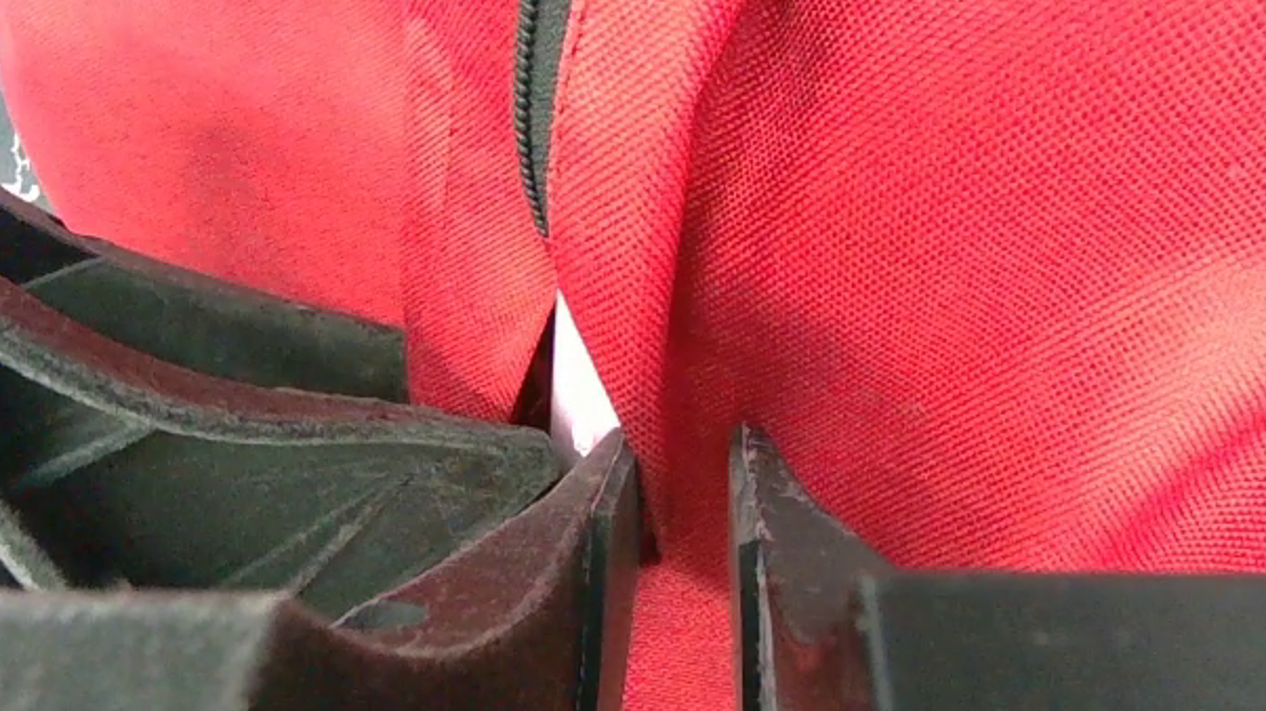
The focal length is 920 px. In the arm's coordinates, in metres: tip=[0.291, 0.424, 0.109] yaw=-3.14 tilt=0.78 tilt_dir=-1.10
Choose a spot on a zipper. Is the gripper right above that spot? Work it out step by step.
Zipper: at (543, 15)
Going straight down, the gripper lands at: (690, 441)
Offset right in the image ≈ -0.013 m
Offset up in the image ≈ 0.065 m
Image right, in the arm's axes = (cos(yaw), sin(yaw)) = (cos(-3.14), sin(-3.14)) = (-1.000, -0.002)
Image up, in the arm's axes = (-sin(yaw), cos(yaw)) = (0.002, -1.000)
Move = offset right × image right + offset up × image up = -0.013 × (-1.000, -0.002) + 0.065 × (0.002, -1.000) = (0.013, -0.065) m
New position = tip + move = (0.291, 0.424) + (0.013, -0.065) = (0.304, 0.359) m
Distance to move = √(0.013² + (-0.065)²) = 0.066 m
Lined up (within 0.02 m)? 0.066 ≥ 0.02, so no
